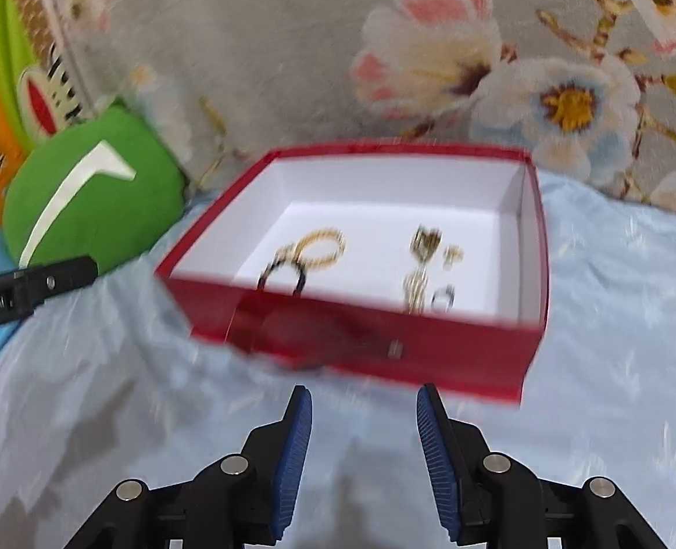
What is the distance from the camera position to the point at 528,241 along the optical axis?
0.312m

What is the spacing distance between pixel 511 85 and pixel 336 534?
458 millimetres

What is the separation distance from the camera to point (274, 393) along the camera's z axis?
28.7 cm

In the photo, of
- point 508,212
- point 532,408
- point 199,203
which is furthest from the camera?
point 199,203

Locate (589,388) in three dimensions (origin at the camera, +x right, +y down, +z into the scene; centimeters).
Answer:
(20.7, 9.1, 23.4)

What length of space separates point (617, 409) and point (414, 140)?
0.386 metres

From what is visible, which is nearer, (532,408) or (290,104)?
(532,408)

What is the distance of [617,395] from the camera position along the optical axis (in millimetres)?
221

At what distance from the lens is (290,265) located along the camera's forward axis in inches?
16.19

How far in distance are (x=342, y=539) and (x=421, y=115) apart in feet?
1.450

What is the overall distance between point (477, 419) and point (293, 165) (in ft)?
1.251

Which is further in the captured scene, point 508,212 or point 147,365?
point 508,212

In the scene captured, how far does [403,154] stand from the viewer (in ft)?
1.324

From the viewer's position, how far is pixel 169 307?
15.75 inches

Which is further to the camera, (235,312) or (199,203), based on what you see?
(199,203)

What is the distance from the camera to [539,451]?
0.206 metres

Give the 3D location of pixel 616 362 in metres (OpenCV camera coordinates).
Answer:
(0.249, 0.073, 0.245)

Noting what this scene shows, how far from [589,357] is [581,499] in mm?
265

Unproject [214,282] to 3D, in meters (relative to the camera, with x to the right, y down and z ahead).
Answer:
(-0.098, 0.005, 0.274)

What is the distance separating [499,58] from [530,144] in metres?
0.118

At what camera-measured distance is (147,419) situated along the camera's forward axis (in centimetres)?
27.7

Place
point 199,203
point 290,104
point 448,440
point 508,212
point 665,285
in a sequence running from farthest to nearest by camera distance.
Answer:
point 199,203, point 290,104, point 508,212, point 665,285, point 448,440

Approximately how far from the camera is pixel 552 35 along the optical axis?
10.52 inches
